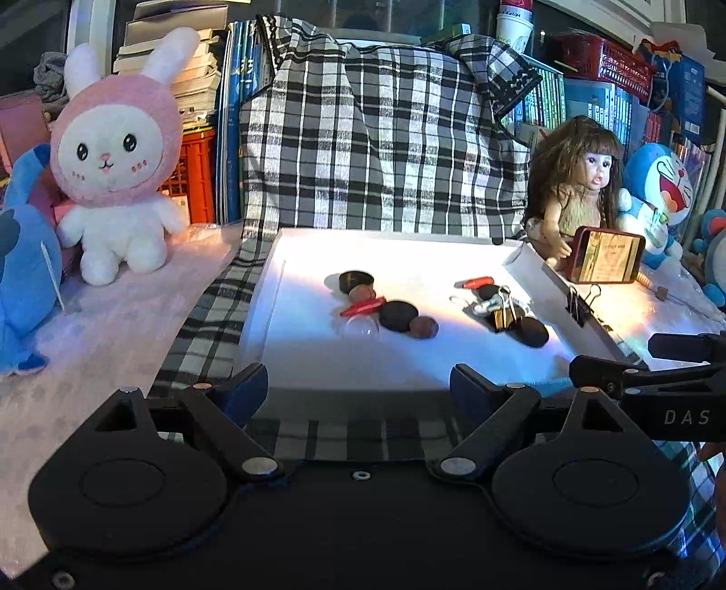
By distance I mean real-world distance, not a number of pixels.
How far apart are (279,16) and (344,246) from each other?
0.326 metres

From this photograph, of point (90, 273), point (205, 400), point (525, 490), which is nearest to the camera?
point (525, 490)

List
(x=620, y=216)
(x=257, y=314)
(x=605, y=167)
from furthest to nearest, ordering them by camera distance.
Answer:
(x=620, y=216) → (x=605, y=167) → (x=257, y=314)

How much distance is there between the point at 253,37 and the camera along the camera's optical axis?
12.99 inches

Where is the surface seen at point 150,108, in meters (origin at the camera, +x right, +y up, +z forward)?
(-0.213, 0.180, 0.261)

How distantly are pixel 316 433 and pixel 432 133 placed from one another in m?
0.387

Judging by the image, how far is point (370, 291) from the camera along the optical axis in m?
0.300

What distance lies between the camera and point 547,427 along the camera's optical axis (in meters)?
0.079

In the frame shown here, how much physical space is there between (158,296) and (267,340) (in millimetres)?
140

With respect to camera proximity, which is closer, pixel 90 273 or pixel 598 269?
pixel 90 273

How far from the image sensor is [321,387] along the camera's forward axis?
181 mm

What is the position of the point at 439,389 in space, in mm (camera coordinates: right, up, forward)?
(45, -60, 187)

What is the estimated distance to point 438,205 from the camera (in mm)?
432

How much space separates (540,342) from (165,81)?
1.533 feet

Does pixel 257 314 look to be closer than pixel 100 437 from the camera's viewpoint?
No

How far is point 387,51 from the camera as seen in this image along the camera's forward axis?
0.386 meters

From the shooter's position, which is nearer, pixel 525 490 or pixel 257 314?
pixel 525 490

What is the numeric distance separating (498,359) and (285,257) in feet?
0.771

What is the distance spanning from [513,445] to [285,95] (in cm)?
41.8

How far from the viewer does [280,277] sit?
12.91 inches

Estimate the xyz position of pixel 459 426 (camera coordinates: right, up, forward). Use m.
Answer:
(0.064, -0.091, 0.200)

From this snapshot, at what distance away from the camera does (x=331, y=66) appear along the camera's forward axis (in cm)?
36.2

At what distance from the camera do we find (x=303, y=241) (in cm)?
36.8
